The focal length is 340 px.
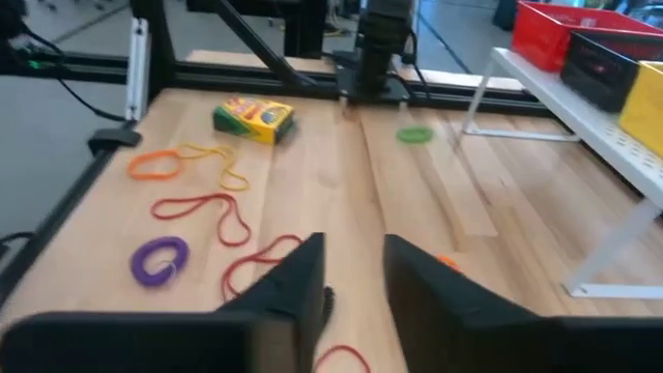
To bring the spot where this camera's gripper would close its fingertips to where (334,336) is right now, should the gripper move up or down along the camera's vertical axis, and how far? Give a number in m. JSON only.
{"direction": "down", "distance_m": 0.104}

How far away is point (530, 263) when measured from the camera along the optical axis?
36.2 cm

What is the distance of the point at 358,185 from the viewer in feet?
1.41

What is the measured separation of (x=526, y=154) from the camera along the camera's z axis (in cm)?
53.5

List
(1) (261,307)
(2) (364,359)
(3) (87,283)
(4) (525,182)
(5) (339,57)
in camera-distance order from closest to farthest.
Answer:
(1) (261,307)
(2) (364,359)
(3) (87,283)
(4) (525,182)
(5) (339,57)

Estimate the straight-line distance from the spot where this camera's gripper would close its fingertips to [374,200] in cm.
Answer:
30.6

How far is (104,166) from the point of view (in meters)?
0.41

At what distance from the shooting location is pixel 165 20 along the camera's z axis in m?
0.52

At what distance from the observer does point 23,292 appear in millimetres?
277

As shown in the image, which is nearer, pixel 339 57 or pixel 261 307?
pixel 261 307

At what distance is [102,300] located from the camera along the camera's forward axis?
280 mm

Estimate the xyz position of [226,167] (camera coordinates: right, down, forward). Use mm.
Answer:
(-131, -28, 428)

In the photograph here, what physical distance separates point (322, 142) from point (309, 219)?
0.519ft

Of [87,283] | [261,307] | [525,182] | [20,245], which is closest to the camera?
[261,307]

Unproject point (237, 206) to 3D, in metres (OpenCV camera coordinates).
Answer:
(-0.102, 0.020, 0.379)

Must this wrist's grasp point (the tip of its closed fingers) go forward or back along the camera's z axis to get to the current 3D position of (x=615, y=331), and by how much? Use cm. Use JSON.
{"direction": "back", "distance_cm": 7.5}

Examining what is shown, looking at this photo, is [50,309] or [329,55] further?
[329,55]

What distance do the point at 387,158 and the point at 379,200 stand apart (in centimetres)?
9.6

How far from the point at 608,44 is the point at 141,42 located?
2.024ft

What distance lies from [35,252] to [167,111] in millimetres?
275

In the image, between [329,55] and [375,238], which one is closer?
[375,238]

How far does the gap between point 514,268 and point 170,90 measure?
22.46 inches

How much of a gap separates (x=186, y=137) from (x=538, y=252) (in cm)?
46.8

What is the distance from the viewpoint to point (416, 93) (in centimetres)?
62.2

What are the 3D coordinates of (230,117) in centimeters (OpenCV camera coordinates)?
(-13.8, -10.1, 47.2)

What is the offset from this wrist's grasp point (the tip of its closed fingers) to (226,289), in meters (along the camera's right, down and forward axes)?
(-0.102, 0.071, 0.191)

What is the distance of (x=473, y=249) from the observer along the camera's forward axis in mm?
369
